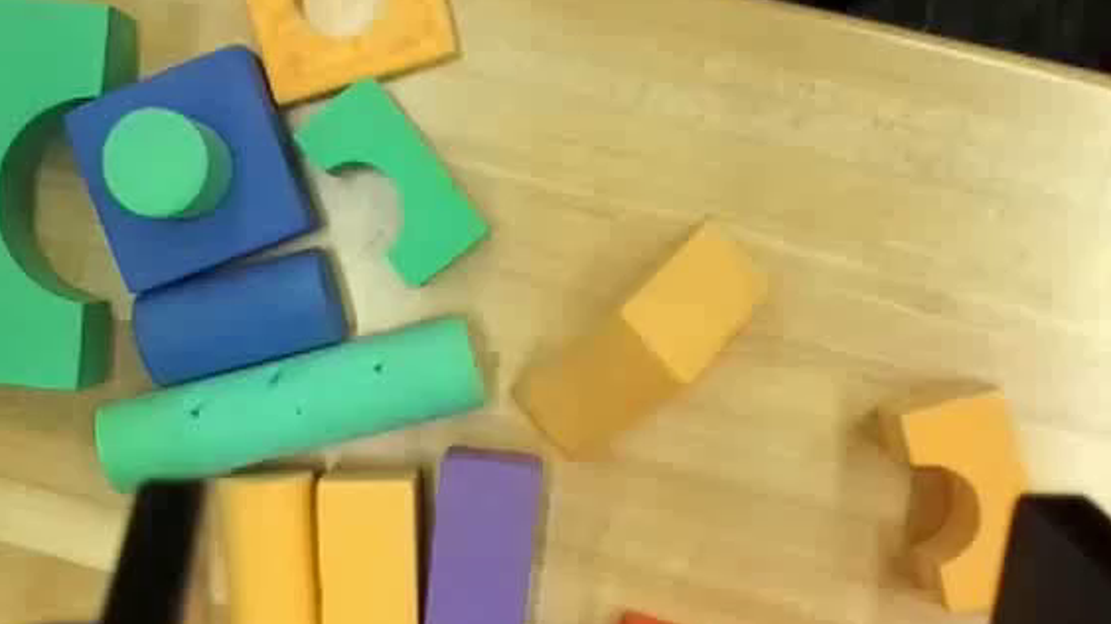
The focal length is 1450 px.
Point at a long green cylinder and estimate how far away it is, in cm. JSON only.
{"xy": [295, 399], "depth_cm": 44.1}
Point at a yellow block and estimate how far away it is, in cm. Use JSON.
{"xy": [368, 577], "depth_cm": 43.8}
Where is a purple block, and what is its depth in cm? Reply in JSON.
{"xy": [486, 551], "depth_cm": 43.7}
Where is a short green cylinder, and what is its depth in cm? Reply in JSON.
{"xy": [166, 164], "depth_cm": 41.5}
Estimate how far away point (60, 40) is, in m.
0.444
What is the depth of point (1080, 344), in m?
0.430
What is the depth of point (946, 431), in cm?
41.5
